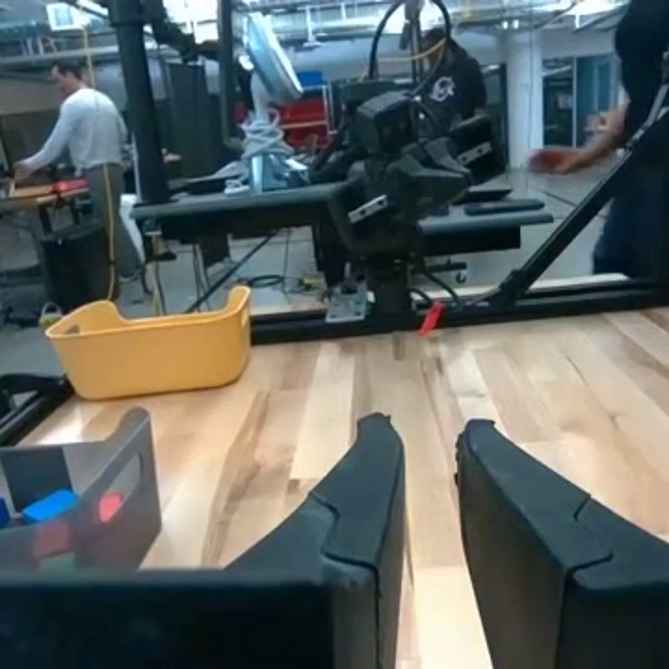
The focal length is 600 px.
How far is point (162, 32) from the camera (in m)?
1.164
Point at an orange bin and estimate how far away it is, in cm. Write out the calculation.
Location: (162, 354)
Opposite edges: (58, 355), (250, 334)
Apparent size = √((250 − 58)² + (355 − 334)²) = 193 px
Real size ≈ 19.4 cm
Depth = focal length × real size / apparent size = 600 × 19.4 / 193 = 60.3 cm
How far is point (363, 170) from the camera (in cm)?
59.1
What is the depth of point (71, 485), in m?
0.430
